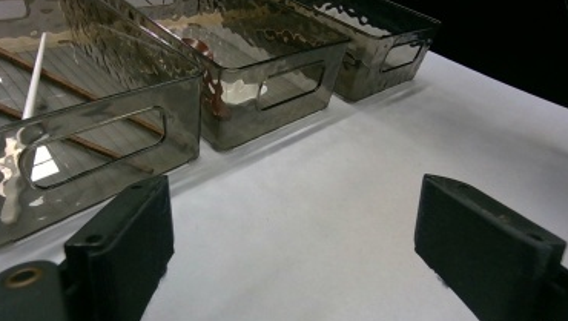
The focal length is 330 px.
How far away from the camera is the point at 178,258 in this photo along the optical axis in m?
0.198

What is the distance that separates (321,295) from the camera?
0.651ft

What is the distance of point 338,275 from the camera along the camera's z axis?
212 millimetres

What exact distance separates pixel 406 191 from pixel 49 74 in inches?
13.62

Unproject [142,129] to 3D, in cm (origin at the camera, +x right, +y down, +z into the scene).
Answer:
(-12.2, -2.6, 28.0)

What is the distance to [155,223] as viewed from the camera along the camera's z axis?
3.26 inches

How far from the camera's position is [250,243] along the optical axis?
217 millimetres

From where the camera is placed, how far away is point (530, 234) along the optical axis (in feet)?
0.221

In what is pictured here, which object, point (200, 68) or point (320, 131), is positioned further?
point (320, 131)

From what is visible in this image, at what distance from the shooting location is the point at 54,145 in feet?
0.808

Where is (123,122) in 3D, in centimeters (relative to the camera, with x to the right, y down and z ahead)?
(-13.9, -3.3, 28.2)

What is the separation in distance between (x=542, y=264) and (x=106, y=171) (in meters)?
0.214

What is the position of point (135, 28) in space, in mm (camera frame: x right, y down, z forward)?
(-123, -109, 273)

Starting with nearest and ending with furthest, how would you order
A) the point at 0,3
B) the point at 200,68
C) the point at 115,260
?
the point at 115,260, the point at 200,68, the point at 0,3

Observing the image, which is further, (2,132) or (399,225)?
(399,225)

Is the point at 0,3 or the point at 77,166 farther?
the point at 0,3

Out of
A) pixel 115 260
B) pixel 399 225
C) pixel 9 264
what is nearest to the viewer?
pixel 115 260

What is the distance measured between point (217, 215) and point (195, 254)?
34mm

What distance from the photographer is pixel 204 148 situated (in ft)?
0.921

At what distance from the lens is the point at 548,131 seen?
0.428 meters

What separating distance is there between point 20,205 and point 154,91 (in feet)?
0.315

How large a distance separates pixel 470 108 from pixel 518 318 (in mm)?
428

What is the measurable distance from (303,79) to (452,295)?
0.261 m
